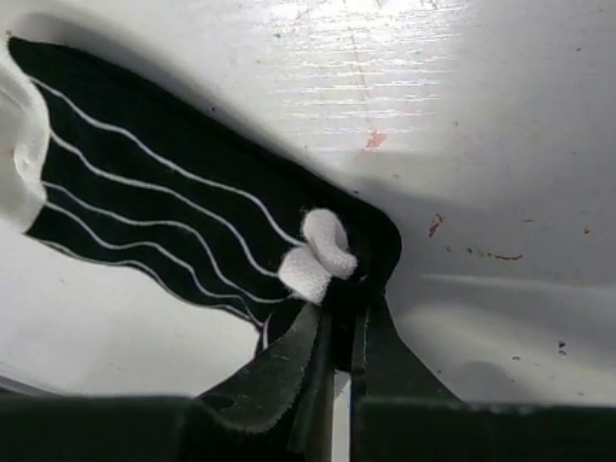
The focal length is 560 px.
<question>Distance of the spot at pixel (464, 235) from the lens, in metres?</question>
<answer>around 0.134 m</answer>
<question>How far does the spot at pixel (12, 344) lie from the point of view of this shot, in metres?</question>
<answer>around 0.399 m</answer>
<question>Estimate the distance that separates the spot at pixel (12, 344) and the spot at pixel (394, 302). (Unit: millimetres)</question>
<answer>around 328 mm</answer>
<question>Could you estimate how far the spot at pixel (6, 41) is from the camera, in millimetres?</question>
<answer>around 145 mm</answer>
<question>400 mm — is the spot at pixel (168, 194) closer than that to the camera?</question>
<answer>yes</answer>
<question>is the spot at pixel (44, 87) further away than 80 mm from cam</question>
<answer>yes</answer>
